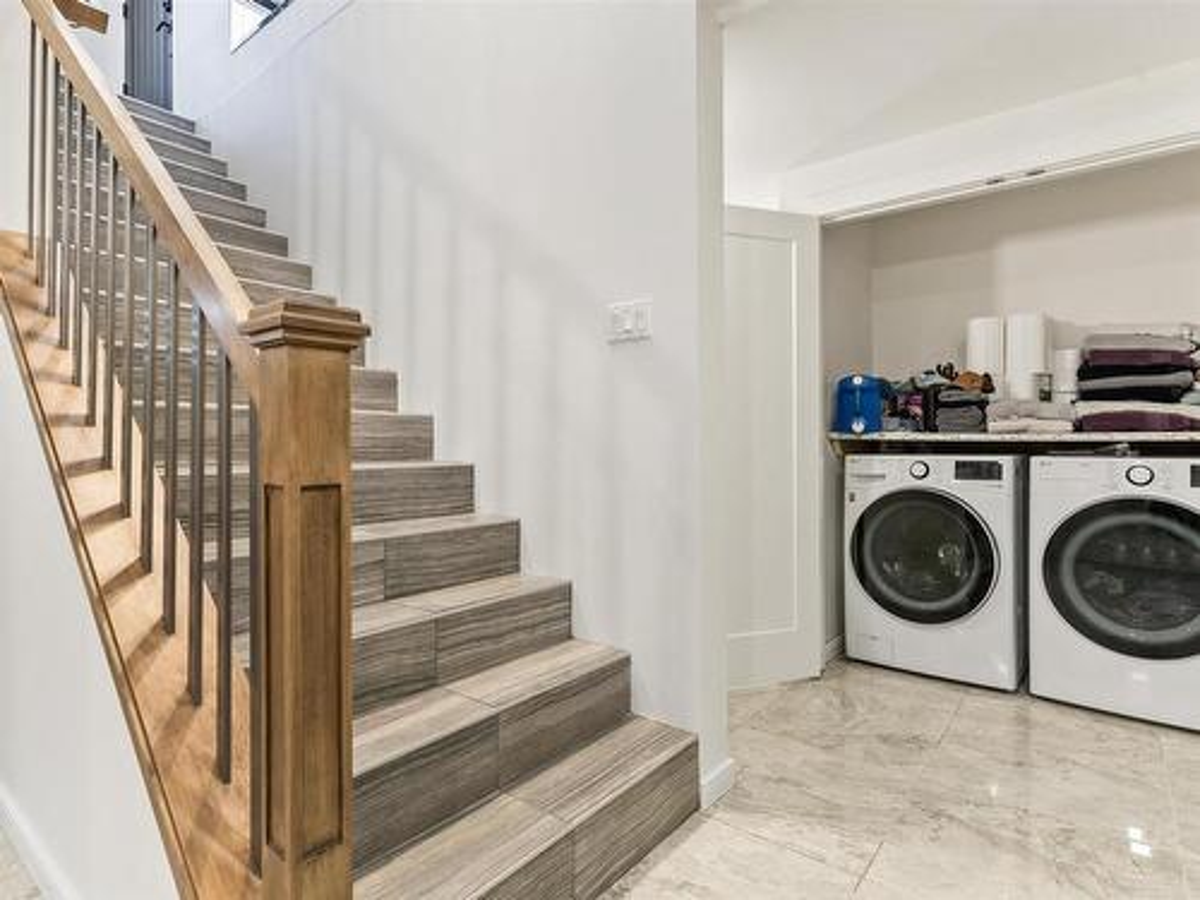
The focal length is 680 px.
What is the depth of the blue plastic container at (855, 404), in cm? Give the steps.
Endpoints: (857, 373), (857, 434)
Physical size: about 27.8 cm
Size in pixels = 434 - 373 = 61 px
Depth = focal length * physical size / size in pixels = 680 * 27.8 / 61 = 309.9 cm
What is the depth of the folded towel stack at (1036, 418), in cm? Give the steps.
Endpoints: (988, 416), (1074, 416)
Physical size: about 35.1 cm
Size in pixels = 1074 - 988 = 86 px
Depth = focal length * physical size / size in pixels = 680 * 35.1 / 86 = 277.5 cm
